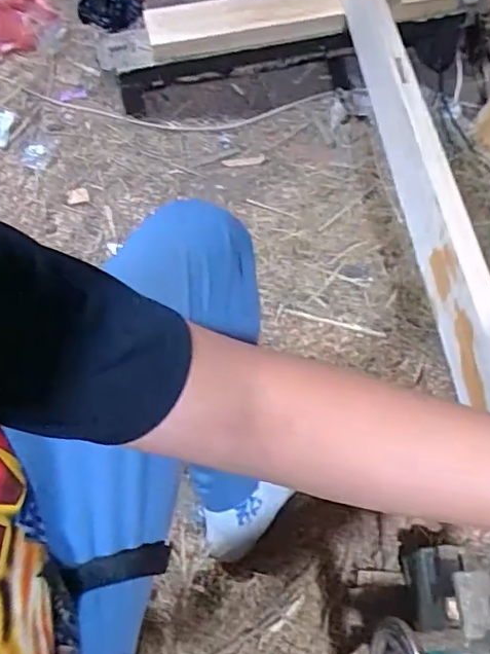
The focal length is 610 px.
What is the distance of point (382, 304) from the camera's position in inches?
43.04

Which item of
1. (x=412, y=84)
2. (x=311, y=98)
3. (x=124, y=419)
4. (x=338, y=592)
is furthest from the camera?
(x=311, y=98)

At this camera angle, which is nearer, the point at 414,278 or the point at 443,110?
the point at 414,278

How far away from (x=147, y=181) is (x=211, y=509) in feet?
2.388

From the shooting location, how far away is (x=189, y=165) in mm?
1323

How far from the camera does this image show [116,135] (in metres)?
1.312

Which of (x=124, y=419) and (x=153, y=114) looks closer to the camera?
(x=124, y=419)

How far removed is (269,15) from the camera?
1.261 meters

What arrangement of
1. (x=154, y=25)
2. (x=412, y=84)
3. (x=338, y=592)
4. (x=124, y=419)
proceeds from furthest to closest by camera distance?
(x=154, y=25) > (x=412, y=84) > (x=338, y=592) > (x=124, y=419)

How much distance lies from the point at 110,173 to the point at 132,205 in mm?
84

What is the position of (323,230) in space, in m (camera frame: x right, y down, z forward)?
(0.152, -0.187, 1.195)

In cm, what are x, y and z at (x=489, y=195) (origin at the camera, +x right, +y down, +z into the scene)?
(46.3, -24.8, 117.1)

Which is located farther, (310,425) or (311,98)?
(311,98)

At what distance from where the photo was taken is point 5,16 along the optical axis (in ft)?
4.655

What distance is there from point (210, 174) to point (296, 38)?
34.8 centimetres

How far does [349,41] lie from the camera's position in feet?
4.358

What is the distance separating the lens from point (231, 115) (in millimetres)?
1401

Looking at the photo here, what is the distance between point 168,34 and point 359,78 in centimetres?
43.4

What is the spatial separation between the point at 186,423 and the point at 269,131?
44.97 inches

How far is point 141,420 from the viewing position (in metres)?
0.339

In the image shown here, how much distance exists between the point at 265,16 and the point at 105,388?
1.167 meters

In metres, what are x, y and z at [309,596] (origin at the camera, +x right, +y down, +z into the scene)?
(0.091, 0.382, 0.870)

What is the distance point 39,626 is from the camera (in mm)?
303
